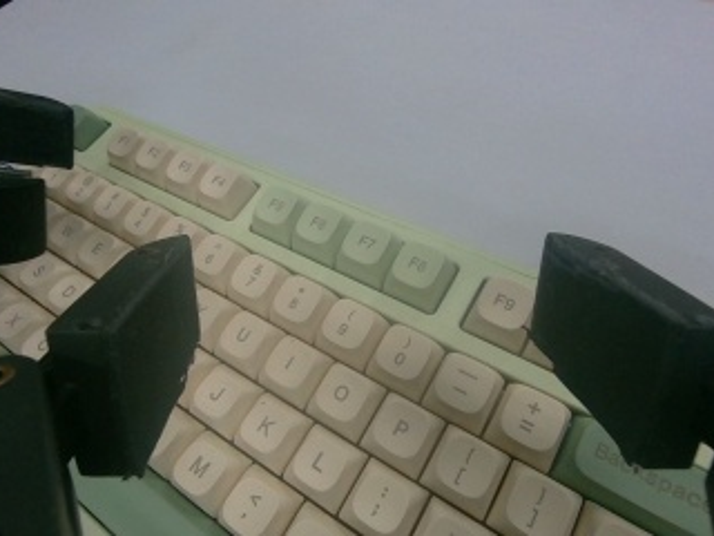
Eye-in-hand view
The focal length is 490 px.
Question: Camera distance of the point at (x=572, y=217)? Answer in a sentence.
Answer: The depth is 20.6 cm.

Question: In terms of distance to the camera, which is greater: the point at (x=637, y=336) or the point at (x=612, y=443)? Answer in a sentence.
Answer: I'd go with the point at (x=612, y=443).

Question: 10 cm: is the point at (x=266, y=295) farther than that from the camera? True or false?
Answer: true

Question: Say which is more distant from the camera: the point at (x=201, y=137) or the point at (x=342, y=452). Answer in a sentence.
Answer: The point at (x=201, y=137) is the more distant one.

Question: Has the point at (x=224, y=228) got more than 30 cm of space between it and the camera? True or false?
Answer: false

